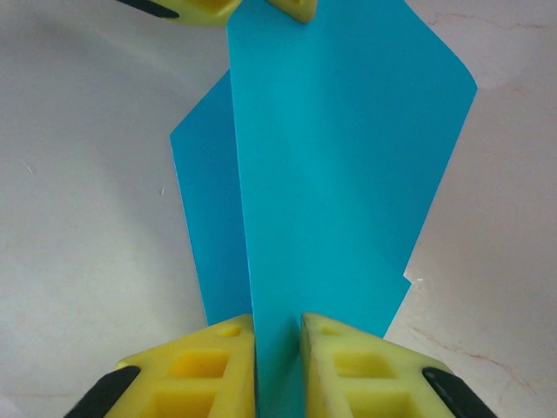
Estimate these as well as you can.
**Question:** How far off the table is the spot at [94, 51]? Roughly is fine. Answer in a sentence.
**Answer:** The spot at [94, 51] is 0 centimetres above the table.

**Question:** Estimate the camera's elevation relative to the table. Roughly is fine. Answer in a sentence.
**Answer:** The camera is 11 centimetres above the table.

